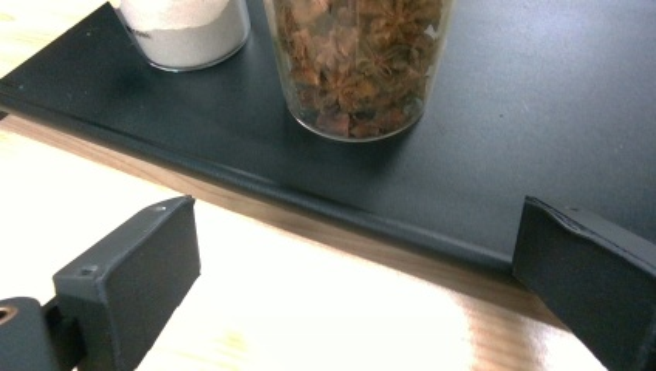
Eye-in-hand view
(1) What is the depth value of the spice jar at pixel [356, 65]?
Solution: 11.0 cm.
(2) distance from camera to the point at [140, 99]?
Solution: 15.4 cm.
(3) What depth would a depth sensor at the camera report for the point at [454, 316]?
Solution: 10.5 cm.
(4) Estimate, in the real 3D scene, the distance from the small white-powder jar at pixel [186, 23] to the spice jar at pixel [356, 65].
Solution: 8.6 cm.
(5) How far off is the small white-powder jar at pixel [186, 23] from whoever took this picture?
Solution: 14.6 cm.
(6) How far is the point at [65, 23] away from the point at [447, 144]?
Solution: 25.0 cm.
